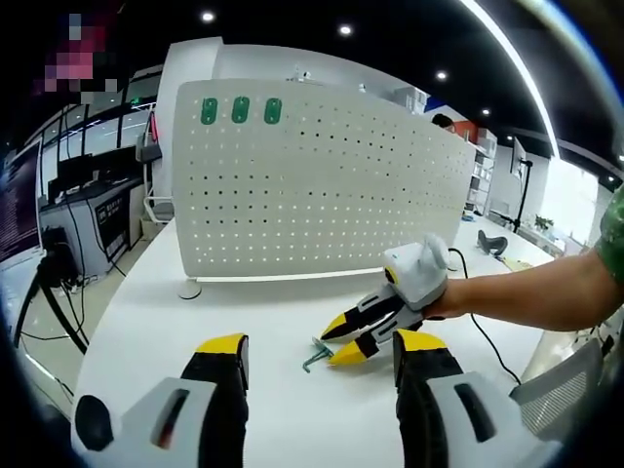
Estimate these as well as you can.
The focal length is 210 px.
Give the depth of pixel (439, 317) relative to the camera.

Looks like 25.4 cm.

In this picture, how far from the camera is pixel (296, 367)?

23.4 cm or so.

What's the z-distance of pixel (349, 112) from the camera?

About 31.1 cm from the camera.

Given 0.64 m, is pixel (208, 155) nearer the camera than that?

Yes.

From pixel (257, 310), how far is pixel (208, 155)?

Best guess: 26.8 cm.

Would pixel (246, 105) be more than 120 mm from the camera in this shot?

Yes.

